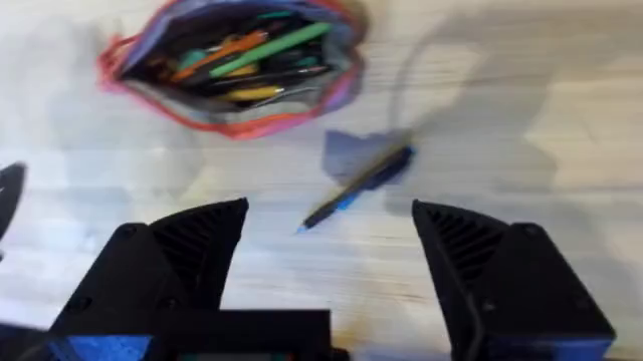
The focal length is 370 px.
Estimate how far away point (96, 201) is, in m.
0.455
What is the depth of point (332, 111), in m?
0.336
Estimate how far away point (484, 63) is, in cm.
28.8
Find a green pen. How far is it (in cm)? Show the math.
Pixel: (317, 29)
Opposite edges: (210, 73), (329, 24)
Apparent size = √((329 - 210)² + (73 - 24)²) = 129 px
True size ≈ 10.7 cm
Distance = focal length × true size / apparent size = 370 × 10.7 / 129 = 30.7 cm
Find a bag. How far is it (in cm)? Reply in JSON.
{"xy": [325, 91], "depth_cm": 26.7}
